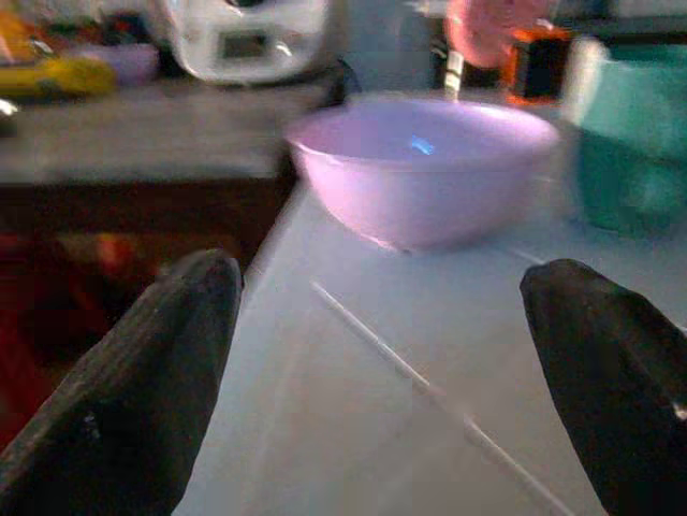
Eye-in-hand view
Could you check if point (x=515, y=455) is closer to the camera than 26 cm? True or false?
True.
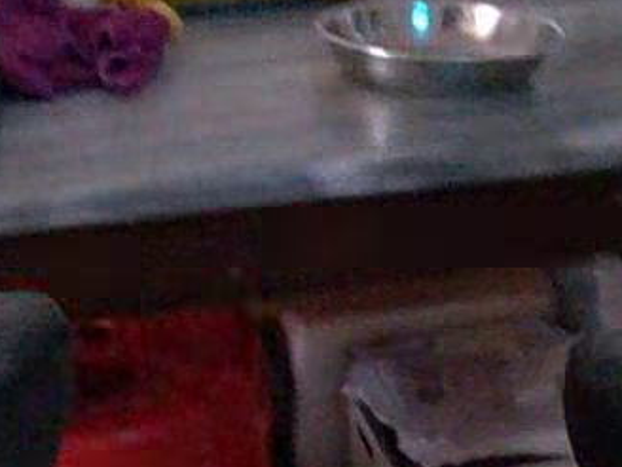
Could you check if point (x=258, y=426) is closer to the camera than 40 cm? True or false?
False.
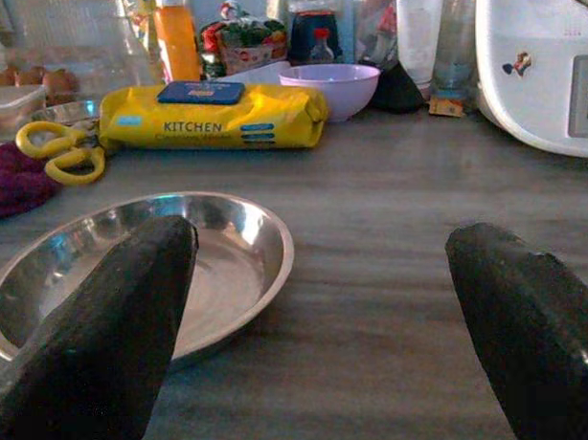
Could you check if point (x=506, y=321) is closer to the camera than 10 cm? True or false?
True.
